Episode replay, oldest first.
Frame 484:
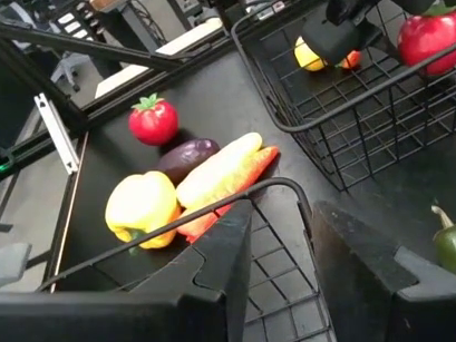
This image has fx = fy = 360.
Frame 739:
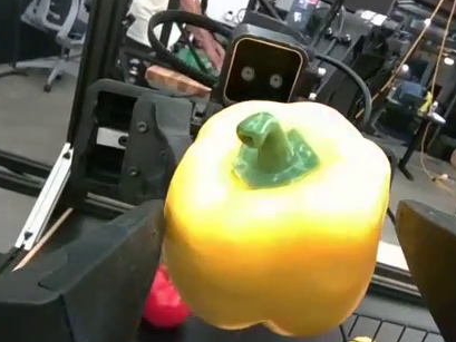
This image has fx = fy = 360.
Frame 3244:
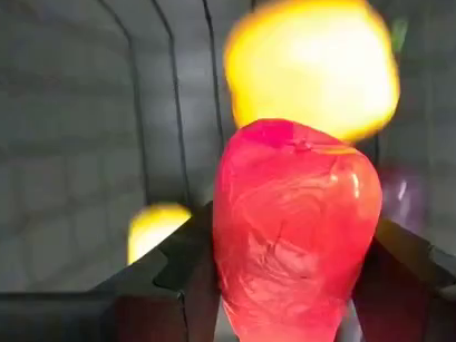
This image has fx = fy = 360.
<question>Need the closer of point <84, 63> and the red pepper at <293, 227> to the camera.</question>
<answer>Looking at point <84, 63> and the red pepper at <293, 227>, what sits nearer the lens is the red pepper at <293, 227>.</answer>
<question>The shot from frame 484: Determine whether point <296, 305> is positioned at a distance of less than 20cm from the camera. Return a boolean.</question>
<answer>False</answer>
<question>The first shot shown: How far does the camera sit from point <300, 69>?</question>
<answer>The distance between the lens and point <300, 69> is 50.9cm.</answer>
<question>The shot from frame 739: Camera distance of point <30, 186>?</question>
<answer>The distance from the camera to point <30, 186> is 57.9cm.</answer>
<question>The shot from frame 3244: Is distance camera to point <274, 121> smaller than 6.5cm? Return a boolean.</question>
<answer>False</answer>
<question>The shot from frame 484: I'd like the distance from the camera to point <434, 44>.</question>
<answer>The range from the camera to point <434, 44> is 33.1cm.</answer>
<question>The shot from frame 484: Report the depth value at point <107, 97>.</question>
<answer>Point <107, 97> appears at a camera distance of 74.0cm.</answer>
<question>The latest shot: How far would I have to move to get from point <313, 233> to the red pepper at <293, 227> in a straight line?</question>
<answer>Point <313, 233> and the red pepper at <293, 227> are 0.4cm apart.</answer>
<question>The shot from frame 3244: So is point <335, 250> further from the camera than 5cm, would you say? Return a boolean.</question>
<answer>True</answer>
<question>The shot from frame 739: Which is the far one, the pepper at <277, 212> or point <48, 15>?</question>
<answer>Given the pepper at <277, 212> and point <48, 15>, the farther one from the lens is point <48, 15>.</answer>
